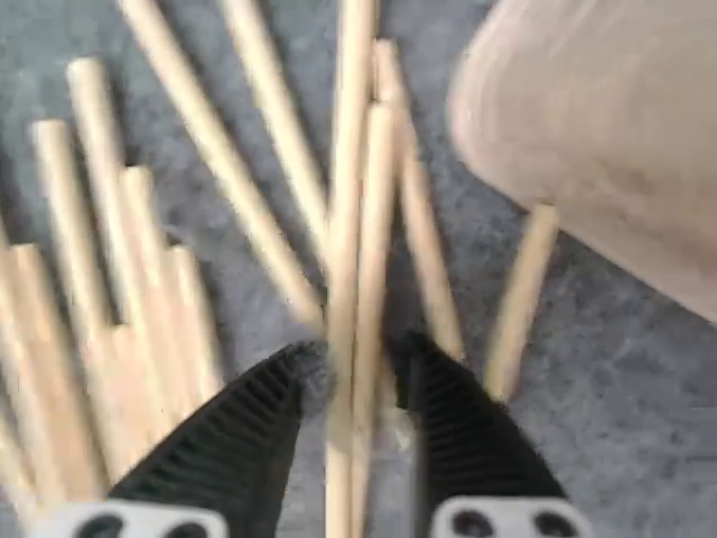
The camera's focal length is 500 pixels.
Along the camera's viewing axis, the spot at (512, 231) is 11 centimeters out.
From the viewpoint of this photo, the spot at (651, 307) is 12 centimeters away.
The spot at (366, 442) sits 12 centimeters from the camera.
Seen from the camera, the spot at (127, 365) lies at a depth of 11 centimeters.
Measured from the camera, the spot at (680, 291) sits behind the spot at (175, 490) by 3 centimeters.
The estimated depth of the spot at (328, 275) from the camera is 11 centimeters.
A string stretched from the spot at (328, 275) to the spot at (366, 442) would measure 4 centimeters.
